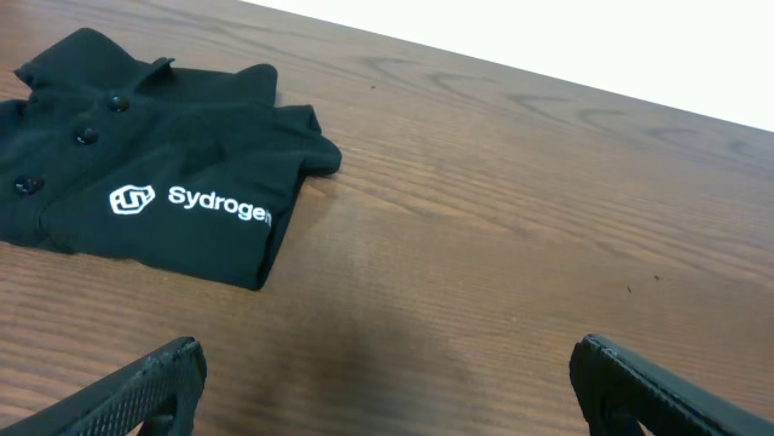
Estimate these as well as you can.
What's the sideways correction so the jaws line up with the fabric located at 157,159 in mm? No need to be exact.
Left 146 millimeters.

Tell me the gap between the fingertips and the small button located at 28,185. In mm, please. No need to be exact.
233 millimeters.

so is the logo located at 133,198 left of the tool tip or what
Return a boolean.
True

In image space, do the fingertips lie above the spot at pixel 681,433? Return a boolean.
True.

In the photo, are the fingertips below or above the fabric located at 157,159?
Below.

